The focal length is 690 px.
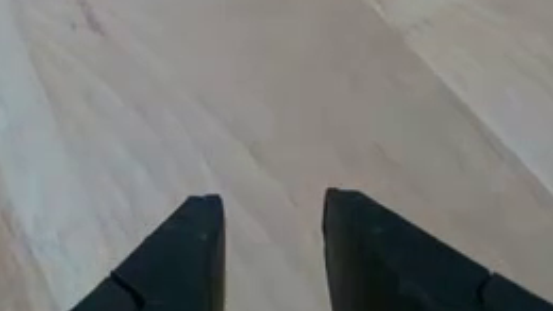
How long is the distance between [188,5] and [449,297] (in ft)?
0.51

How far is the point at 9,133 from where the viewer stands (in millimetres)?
209

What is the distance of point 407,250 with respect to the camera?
0.09 metres

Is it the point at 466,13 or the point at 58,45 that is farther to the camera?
the point at 58,45

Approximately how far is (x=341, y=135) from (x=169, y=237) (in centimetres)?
9.5

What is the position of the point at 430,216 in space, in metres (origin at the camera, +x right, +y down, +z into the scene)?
(0.034, 0.013, 0.161)

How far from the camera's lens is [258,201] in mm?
175

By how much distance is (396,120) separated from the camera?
0.17m

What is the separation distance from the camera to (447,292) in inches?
2.94

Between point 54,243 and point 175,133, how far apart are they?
0.04 meters

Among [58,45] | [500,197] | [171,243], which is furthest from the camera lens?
[58,45]

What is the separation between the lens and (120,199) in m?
0.19

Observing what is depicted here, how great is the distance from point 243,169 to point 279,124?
0.01 m

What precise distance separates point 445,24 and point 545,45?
2.4 cm

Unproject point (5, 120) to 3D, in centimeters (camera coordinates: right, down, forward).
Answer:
(-8.7, -1.1, 21.2)

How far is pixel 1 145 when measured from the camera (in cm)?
20.8

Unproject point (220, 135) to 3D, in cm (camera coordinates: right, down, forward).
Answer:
(-1.6, -0.6, 18.6)

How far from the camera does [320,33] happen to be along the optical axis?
0.19 metres

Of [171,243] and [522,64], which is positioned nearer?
[171,243]

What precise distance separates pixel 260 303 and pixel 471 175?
5.6cm

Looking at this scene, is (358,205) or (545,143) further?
(545,143)

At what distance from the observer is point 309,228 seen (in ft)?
0.55

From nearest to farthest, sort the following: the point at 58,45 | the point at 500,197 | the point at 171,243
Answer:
the point at 171,243, the point at 500,197, the point at 58,45
